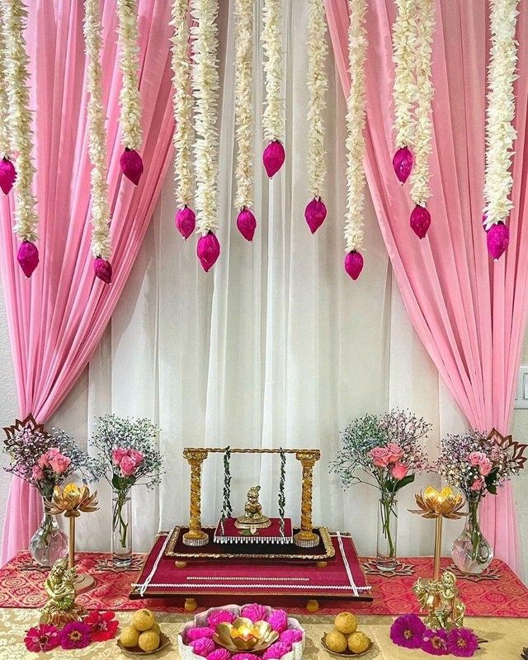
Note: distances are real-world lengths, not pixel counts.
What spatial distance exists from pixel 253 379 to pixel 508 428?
2.46ft

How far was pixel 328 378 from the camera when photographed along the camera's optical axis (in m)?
1.98

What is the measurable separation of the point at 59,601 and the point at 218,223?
1.04 m

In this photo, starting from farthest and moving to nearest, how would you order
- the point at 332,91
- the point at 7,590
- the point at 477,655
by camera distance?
the point at 332,91, the point at 7,590, the point at 477,655

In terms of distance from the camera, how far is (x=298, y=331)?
1.95 m

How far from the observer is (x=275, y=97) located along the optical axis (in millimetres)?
1742

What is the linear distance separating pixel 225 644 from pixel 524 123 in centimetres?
156

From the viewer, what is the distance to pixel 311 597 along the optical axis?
153cm

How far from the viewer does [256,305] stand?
1963 mm

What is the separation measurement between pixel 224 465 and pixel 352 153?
927 mm

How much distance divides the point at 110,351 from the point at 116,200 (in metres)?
0.44

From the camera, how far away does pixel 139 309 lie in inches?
77.2

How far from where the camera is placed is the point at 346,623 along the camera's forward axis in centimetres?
140

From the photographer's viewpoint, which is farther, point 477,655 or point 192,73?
point 192,73

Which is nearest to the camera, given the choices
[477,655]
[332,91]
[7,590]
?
[477,655]

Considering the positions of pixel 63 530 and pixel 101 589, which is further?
pixel 63 530

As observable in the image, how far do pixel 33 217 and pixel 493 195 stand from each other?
1.24 metres

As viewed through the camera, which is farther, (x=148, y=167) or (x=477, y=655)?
(x=148, y=167)

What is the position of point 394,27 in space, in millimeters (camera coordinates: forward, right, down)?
(1761, 349, -806)

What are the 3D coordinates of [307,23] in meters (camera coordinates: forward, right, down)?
(1.91, 0.13, -0.89)

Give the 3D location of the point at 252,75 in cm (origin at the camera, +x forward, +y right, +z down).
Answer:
(192, -3, -74)

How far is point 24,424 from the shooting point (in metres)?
1.89

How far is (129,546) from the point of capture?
71.7 inches
